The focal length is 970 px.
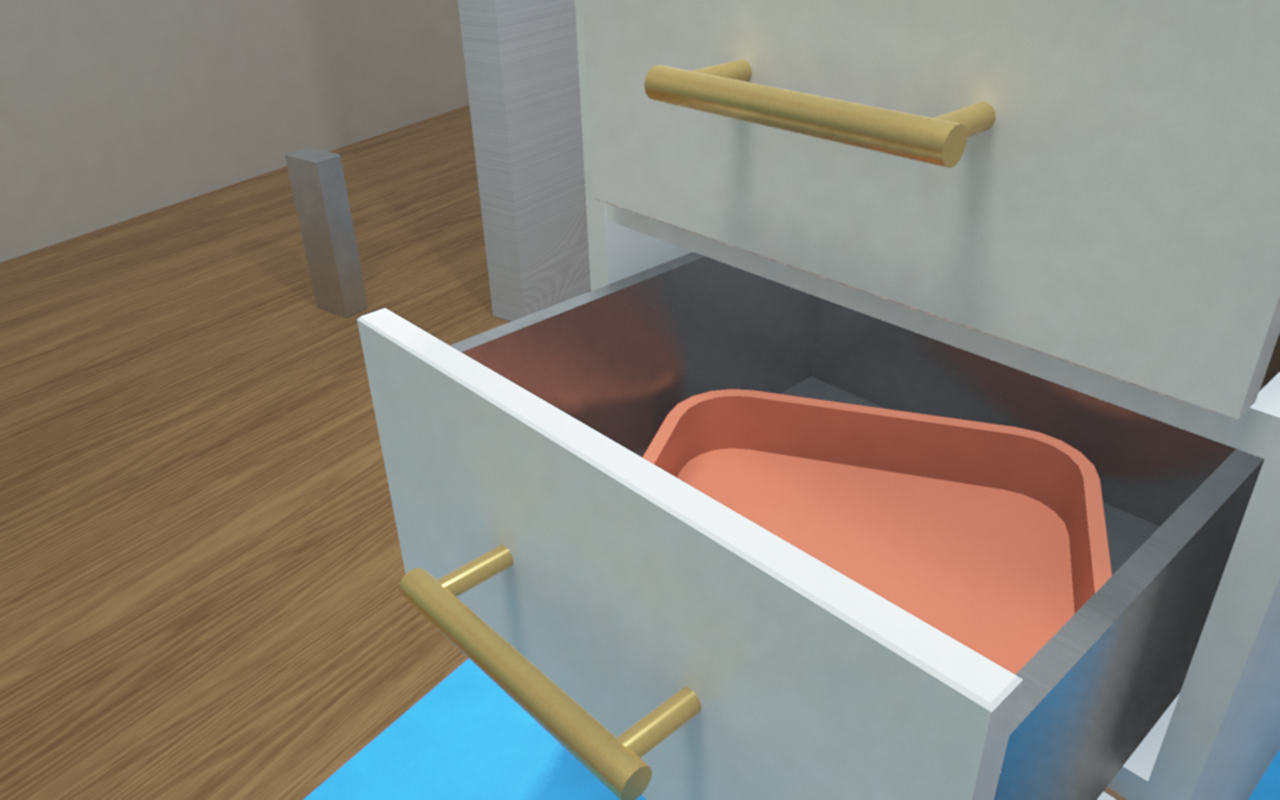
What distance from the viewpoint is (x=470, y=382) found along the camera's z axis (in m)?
0.30

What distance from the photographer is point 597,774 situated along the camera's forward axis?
25.0 cm

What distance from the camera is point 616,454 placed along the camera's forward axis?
26.7 cm

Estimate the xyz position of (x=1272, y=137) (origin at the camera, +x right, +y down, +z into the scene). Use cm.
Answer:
(14.1, -5.9, 21.6)

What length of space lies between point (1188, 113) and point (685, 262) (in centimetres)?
24.4

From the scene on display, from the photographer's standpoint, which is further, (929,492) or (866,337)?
(866,337)

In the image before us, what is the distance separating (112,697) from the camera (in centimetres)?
141.4

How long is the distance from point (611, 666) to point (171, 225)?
3.31m

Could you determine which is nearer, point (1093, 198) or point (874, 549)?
point (1093, 198)

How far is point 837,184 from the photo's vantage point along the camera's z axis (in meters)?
0.31

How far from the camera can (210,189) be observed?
3.46 meters

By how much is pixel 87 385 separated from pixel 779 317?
2.19 meters

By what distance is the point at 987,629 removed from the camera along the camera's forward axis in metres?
0.37

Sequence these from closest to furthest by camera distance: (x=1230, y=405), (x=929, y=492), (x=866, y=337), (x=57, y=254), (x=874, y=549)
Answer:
(x=1230, y=405) → (x=874, y=549) → (x=929, y=492) → (x=866, y=337) → (x=57, y=254)

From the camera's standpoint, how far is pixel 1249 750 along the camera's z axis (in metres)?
0.39

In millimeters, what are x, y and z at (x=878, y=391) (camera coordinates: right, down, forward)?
(128, -5, 520)

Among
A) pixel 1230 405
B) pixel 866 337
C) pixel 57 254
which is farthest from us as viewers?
pixel 57 254

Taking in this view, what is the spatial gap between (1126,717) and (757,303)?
0.26 meters

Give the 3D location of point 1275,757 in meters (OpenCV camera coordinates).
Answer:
(0.333, 0.187, 0.508)

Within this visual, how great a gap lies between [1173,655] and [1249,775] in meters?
0.18

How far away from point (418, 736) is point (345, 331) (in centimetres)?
204.6

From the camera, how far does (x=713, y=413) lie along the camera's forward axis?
0.47 meters

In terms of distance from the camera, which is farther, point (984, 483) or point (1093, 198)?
point (984, 483)
